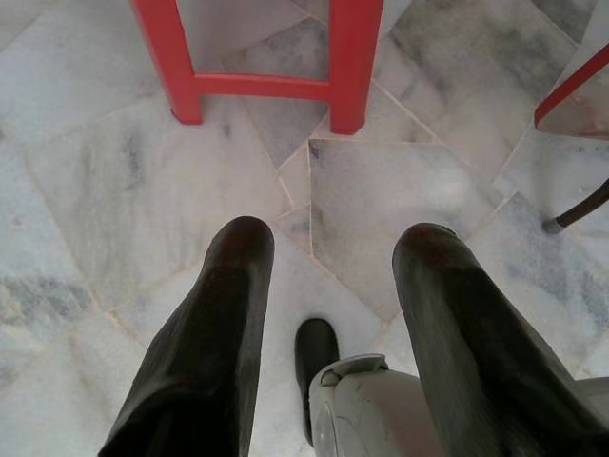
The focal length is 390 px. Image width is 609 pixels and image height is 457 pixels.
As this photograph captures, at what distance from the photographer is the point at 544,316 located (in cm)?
65.4

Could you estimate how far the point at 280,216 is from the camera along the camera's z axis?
665 millimetres

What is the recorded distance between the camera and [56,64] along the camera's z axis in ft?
2.32

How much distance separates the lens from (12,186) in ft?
2.19

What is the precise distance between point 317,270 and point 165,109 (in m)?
0.40

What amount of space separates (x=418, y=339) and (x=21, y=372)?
0.75m

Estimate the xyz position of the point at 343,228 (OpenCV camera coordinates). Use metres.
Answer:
(0.060, 0.002, 0.664)

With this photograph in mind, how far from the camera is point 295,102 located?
697 millimetres

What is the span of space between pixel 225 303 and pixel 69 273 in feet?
2.29

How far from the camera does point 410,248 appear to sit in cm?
9.6

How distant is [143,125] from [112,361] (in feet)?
1.33

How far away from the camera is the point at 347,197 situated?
673 mm

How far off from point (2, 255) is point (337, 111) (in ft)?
2.00

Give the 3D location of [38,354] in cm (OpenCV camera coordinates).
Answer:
(-43.7, 20.7, 62.5)

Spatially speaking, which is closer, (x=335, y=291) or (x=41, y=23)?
(x=335, y=291)

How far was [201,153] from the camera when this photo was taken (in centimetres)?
68.0

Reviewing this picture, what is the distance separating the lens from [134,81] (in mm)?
700

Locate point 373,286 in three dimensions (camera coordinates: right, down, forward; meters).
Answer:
(0.110, 0.099, 0.650)

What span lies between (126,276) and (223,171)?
0.24m
